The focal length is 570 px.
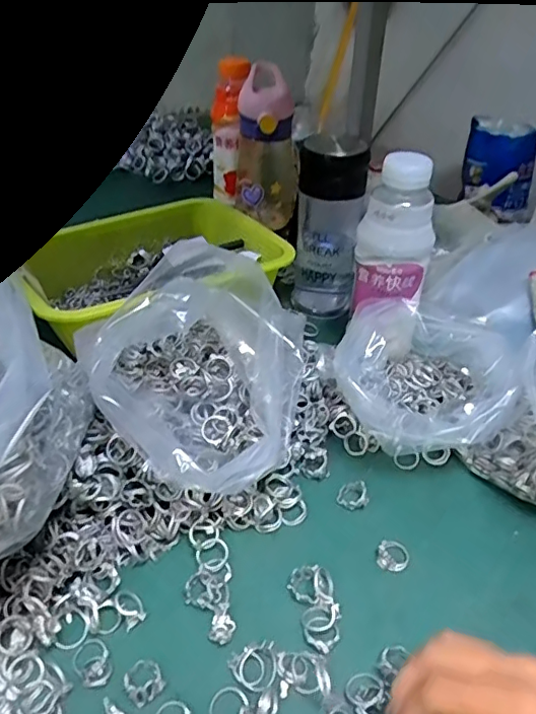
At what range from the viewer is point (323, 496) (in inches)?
17.06

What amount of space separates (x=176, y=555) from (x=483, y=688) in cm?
21.5

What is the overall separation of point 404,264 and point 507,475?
0.19m

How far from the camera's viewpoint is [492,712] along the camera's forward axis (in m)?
0.24

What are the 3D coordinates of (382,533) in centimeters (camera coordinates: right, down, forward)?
(8.2, 12.7, 40.8)

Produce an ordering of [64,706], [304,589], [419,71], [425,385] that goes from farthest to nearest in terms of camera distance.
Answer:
1. [419,71]
2. [425,385]
3. [304,589]
4. [64,706]

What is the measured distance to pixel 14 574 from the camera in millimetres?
344

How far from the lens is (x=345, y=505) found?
0.43 meters

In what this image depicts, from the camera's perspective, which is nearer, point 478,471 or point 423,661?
point 423,661

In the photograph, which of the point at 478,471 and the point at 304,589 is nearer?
the point at 304,589

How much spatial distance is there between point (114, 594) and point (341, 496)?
6.91 inches

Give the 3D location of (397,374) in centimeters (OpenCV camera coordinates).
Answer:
(11.5, 1.6, 50.4)

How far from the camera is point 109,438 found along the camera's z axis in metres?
0.39

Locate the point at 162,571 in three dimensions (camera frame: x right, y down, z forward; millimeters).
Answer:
(-71, 146, 386)

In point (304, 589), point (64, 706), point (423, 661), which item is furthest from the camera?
point (304, 589)

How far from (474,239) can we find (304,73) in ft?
6.27

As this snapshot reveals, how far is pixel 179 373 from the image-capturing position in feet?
1.40

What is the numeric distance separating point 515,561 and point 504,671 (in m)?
0.15

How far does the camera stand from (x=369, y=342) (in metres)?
0.45

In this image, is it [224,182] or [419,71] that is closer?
[224,182]

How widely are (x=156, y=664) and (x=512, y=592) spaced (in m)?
0.23

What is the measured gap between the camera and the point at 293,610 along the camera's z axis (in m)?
0.36

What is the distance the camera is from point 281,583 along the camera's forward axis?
1.233 ft
